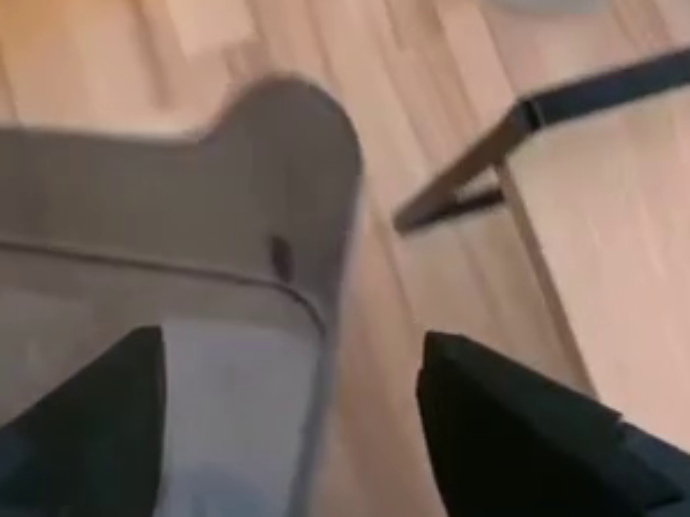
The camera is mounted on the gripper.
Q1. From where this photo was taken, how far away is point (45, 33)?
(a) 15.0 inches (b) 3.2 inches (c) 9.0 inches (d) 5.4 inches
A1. (a) 15.0 inches

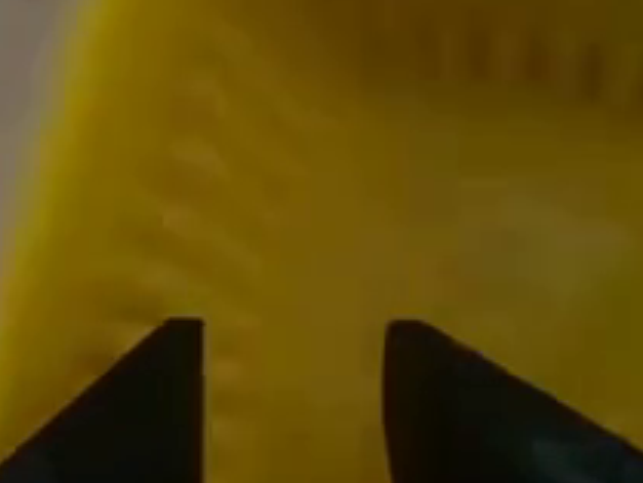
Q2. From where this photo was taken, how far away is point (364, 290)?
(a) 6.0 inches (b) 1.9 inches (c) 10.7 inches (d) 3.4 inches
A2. (a) 6.0 inches

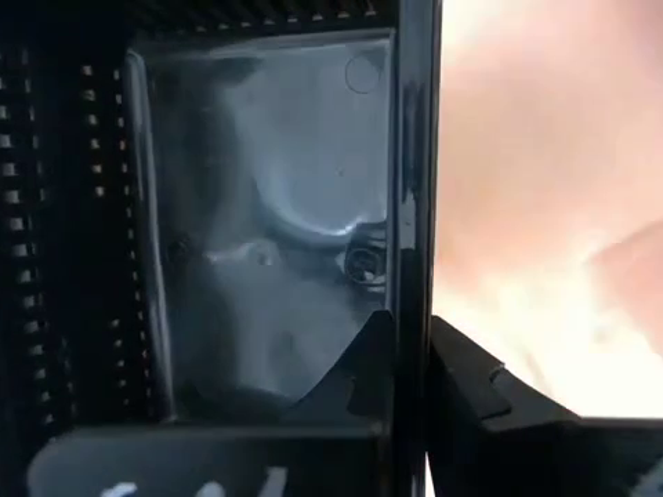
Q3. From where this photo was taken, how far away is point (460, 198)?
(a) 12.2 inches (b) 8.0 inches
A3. (b) 8.0 inches

